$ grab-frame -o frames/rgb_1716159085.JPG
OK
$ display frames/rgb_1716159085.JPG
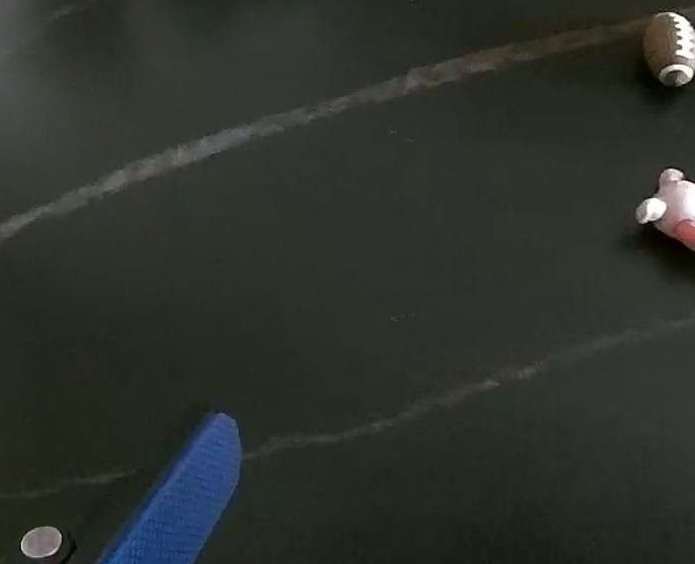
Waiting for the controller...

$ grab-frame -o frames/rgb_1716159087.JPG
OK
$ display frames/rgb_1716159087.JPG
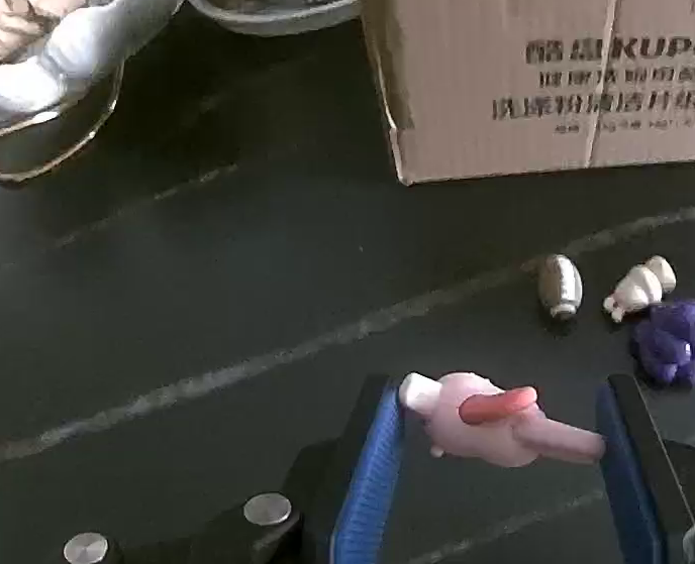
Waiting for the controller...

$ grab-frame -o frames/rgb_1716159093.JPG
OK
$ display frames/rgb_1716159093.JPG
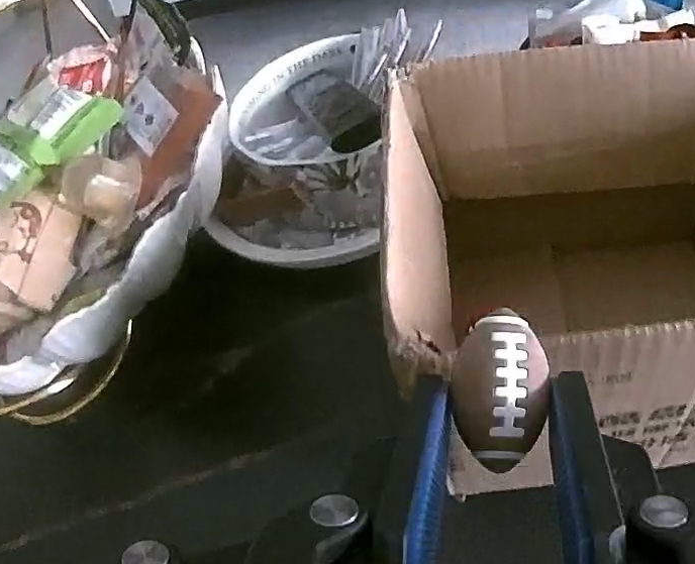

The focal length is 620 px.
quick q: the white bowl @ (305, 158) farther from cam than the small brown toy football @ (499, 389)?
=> yes
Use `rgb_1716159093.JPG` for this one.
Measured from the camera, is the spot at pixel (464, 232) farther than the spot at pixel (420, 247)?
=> yes
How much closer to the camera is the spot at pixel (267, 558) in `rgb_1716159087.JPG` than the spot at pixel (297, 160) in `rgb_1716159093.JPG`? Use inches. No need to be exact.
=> 12 inches
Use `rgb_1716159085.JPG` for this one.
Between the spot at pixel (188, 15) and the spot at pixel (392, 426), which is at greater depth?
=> the spot at pixel (188, 15)
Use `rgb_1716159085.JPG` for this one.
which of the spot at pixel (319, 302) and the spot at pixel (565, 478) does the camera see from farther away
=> the spot at pixel (319, 302)
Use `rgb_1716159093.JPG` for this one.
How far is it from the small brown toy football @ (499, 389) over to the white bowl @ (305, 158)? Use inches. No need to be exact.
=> ~11 inches
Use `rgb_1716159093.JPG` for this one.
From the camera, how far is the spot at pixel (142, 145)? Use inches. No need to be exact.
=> ~14 inches
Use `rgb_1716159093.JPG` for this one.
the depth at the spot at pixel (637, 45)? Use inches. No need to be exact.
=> ~10 inches
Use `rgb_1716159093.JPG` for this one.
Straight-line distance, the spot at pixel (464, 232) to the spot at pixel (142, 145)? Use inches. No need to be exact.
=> ~8 inches
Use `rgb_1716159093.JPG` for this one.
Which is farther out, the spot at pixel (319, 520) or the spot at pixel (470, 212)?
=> the spot at pixel (470, 212)
